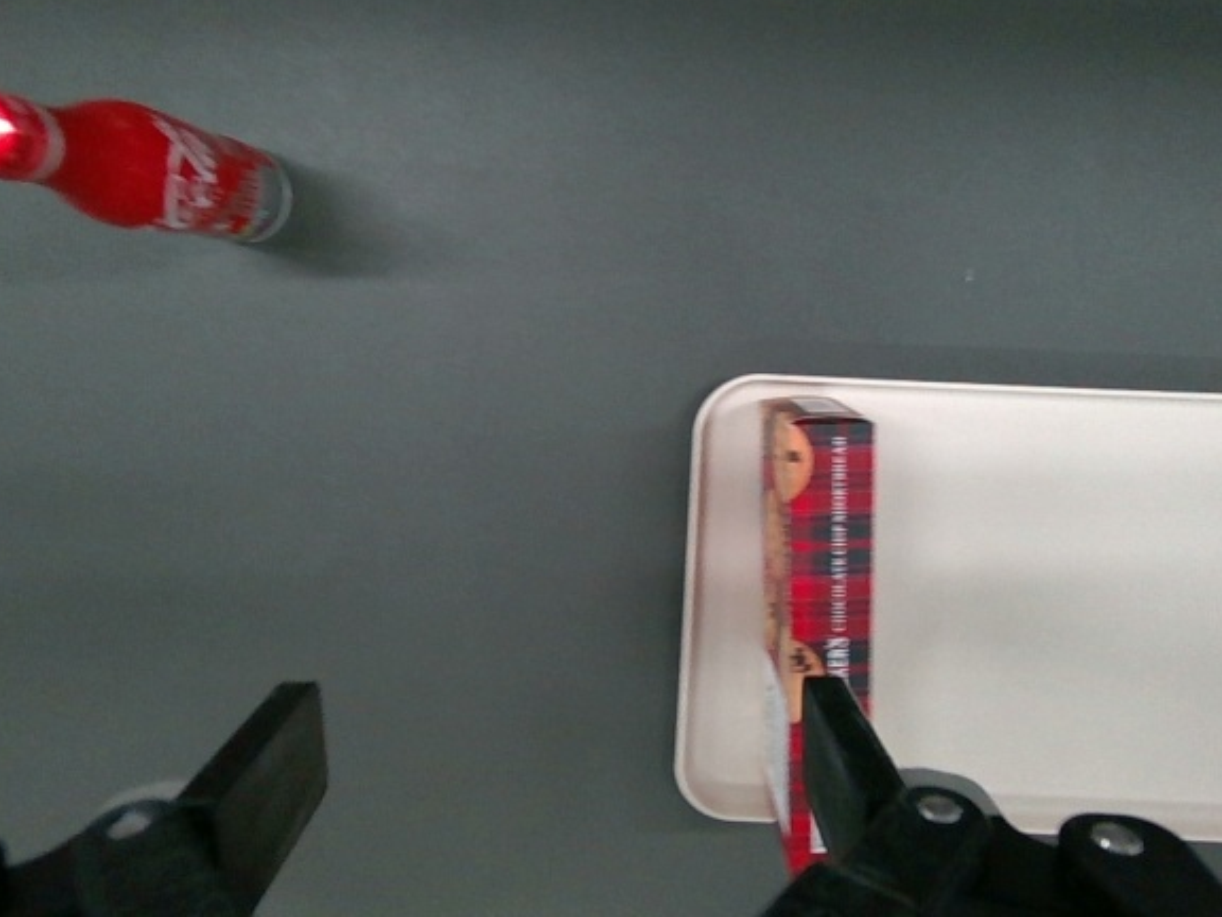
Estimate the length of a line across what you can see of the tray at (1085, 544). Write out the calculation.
True size ~ 23.4 cm
Edge pixels: (982, 786), (999, 387)
Size in pixels = sqrt((999 - 982)**2 + (786 - 387)**2) = 399 px
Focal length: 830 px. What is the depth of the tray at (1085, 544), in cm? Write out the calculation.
Depth = focal length * true size / size in pixels = 830 * 23.4 / 399 = 48.7 cm
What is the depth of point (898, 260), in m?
0.446
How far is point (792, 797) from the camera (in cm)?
38.9
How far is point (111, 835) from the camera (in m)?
0.101
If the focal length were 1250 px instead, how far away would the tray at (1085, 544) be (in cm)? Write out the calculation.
Depth = focal length * true size / size in pixels = 1250 * 23.4 / 399 = 73.3 cm
